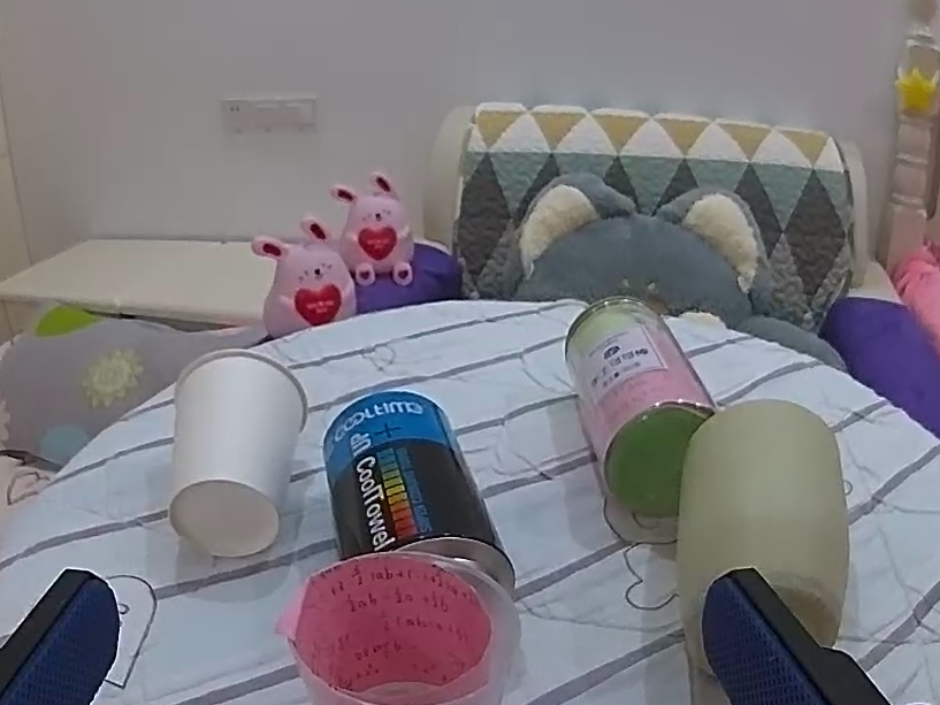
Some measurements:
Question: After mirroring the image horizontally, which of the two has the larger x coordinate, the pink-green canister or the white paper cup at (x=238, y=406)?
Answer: The white paper cup

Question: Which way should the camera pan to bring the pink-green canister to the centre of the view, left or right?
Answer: Right

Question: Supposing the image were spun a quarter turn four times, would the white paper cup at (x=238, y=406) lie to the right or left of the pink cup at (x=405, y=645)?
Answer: Left

